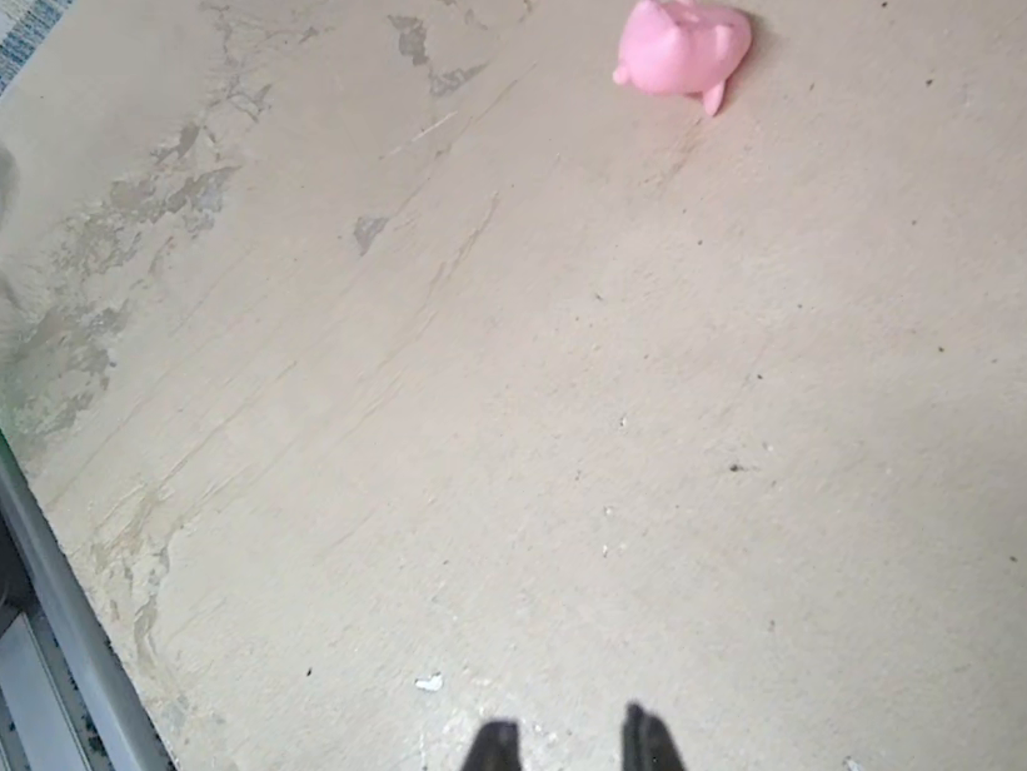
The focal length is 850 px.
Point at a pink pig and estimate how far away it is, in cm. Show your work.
Position in the image: (687, 41)
Endpoints: (624, 28), (737, 67)
Size in the image = sqrt((737 - 624)^2 + (67 - 28)^2) = 120 px
Physical size: about 3.9 cm
Depth = focal length * physical size / size in the image = 850 * 3.9 / 120 = 27.6 cm
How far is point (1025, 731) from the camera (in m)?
0.189
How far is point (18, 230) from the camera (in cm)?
48.2
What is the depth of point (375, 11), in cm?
40.9
